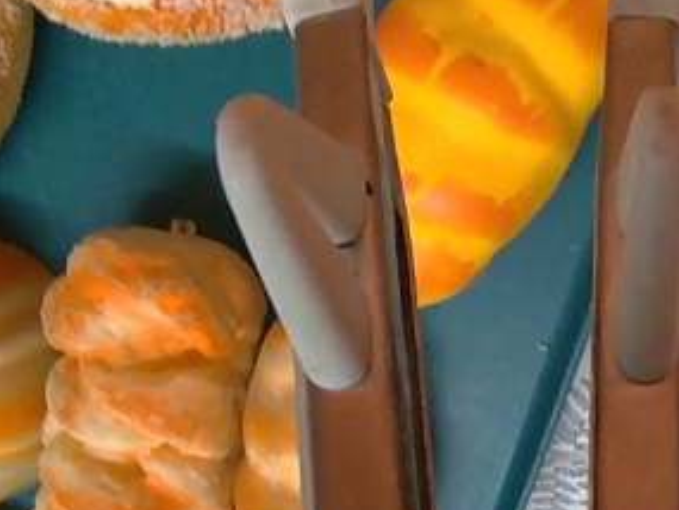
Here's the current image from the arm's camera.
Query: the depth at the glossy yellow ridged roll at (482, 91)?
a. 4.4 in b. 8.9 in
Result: b. 8.9 in
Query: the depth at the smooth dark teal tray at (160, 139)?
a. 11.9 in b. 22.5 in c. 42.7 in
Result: a. 11.9 in
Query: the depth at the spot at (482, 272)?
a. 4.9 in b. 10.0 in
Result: b. 10.0 in
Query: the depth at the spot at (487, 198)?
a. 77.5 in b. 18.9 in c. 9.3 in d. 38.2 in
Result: c. 9.3 in
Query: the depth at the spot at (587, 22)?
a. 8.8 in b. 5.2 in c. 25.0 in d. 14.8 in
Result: a. 8.8 in
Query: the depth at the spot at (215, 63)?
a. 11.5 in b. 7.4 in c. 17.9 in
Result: a. 11.5 in
